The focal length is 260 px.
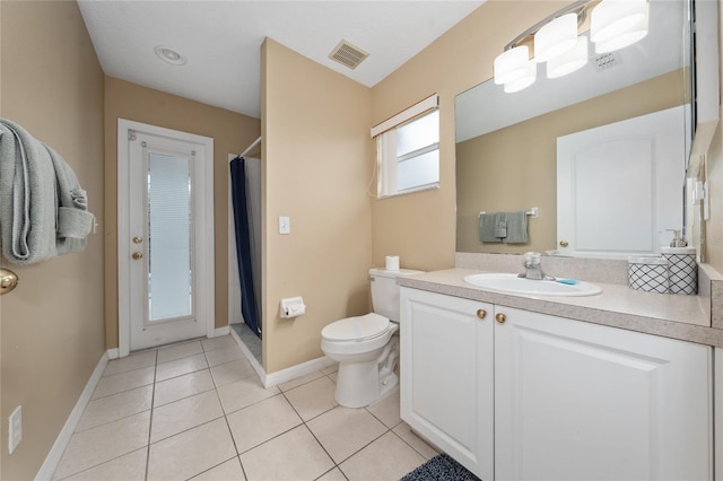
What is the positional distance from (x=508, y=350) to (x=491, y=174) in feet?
3.36

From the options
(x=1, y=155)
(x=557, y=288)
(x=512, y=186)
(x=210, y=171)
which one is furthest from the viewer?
(x=210, y=171)

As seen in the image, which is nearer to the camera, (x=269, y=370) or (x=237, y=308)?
(x=269, y=370)

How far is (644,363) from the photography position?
2.13 feet

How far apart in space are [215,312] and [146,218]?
1.09 meters

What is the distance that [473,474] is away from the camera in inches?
41.7

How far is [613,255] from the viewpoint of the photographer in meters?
1.10

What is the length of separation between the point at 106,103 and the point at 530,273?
11.1 feet

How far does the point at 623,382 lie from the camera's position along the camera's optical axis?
675mm

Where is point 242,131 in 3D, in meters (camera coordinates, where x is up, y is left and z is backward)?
(1.21, 1.32, -2.87)

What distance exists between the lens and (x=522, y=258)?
1.37 meters

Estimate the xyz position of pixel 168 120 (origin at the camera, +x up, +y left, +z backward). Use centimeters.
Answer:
(114, 183, -245)

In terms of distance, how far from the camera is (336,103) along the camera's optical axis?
2125 millimetres

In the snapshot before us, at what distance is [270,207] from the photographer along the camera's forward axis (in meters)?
1.76

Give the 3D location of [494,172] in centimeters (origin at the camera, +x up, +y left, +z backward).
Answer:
(40, -78, -151)

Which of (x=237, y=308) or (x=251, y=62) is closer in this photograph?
(x=251, y=62)

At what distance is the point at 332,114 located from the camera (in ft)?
6.88

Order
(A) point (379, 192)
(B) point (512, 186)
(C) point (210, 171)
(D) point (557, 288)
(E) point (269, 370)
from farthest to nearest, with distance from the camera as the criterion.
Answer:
(C) point (210, 171), (A) point (379, 192), (E) point (269, 370), (B) point (512, 186), (D) point (557, 288)

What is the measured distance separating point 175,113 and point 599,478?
3569 millimetres

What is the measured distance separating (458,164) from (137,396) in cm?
254

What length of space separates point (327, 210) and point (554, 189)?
1.45 meters

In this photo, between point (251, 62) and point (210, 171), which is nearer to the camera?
point (251, 62)

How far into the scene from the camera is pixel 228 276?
2754 millimetres
